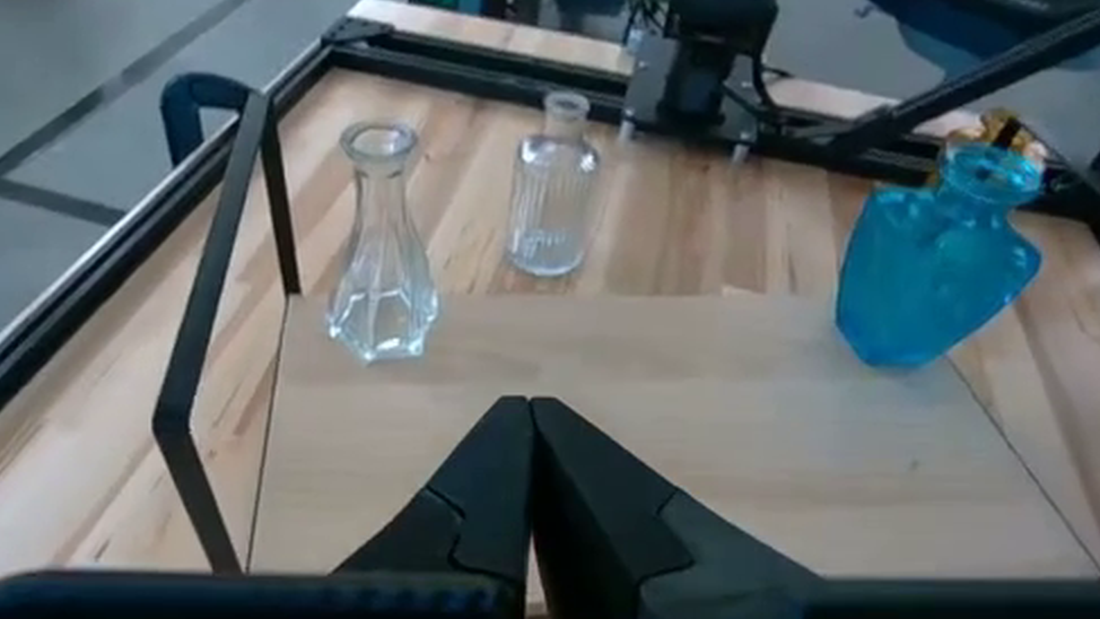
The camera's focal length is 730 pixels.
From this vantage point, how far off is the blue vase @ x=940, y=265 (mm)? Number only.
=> 382
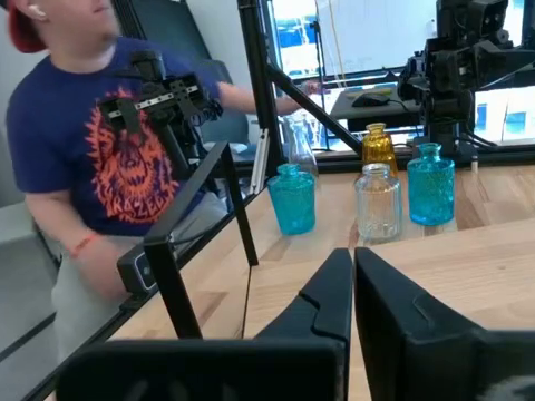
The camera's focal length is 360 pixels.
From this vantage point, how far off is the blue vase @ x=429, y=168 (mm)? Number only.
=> 489
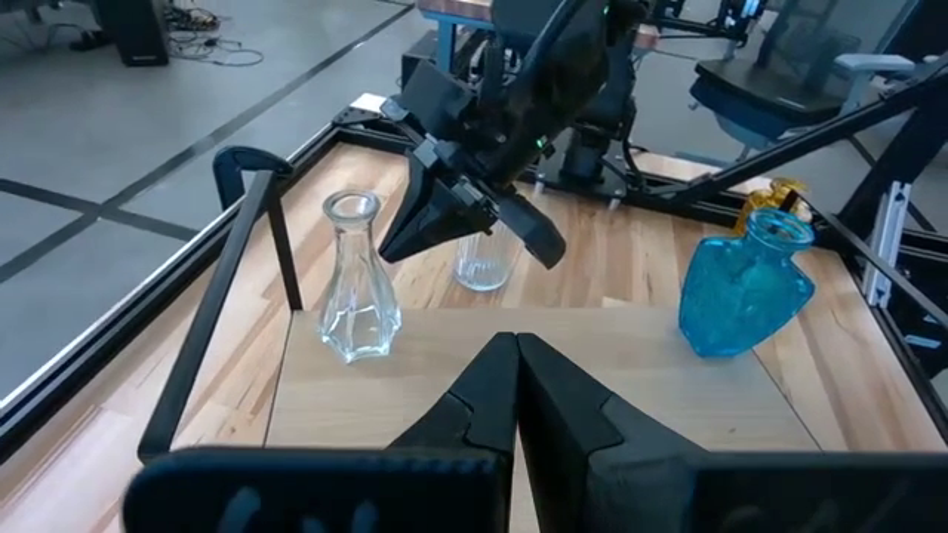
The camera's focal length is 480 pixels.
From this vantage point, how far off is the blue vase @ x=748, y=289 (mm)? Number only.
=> 363
